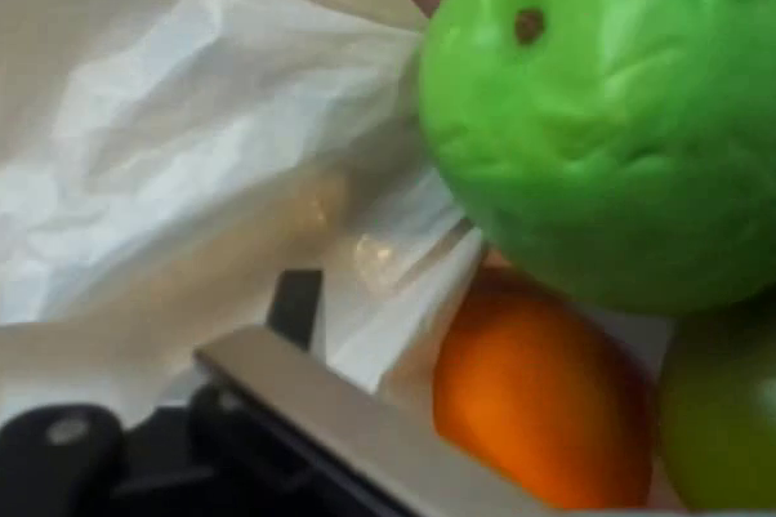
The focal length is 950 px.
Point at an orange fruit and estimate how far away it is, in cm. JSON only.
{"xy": [540, 399], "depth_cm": 19.9}
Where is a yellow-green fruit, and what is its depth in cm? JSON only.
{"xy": [772, 426], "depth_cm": 17.2}
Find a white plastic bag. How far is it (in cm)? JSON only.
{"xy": [88, 129], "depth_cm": 19.0}
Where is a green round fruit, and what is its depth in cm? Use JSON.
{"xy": [650, 102], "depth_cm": 13.8}
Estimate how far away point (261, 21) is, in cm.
19.1
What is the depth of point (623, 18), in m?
0.140
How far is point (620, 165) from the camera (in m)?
0.141
